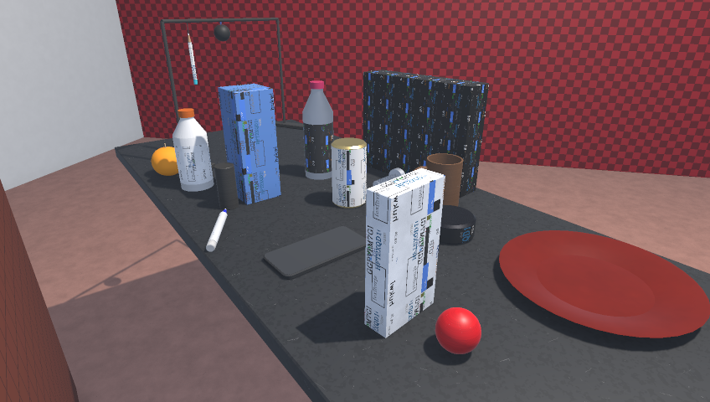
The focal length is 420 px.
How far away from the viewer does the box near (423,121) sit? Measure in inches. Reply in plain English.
The distance between the lens and the box near (423,121) is 34.0 inches.

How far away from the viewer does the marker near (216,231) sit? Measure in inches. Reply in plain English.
The distance between the lens and the marker near (216,231) is 27.2 inches.

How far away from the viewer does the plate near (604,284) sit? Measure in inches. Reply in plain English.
The distance between the lens and the plate near (604,284) is 22.6 inches.

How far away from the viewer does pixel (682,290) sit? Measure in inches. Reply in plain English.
The distance between the lens and pixel (682,290) is 21.5 inches.

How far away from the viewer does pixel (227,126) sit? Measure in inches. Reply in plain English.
The distance between the lens and pixel (227,126) is 31.4 inches.

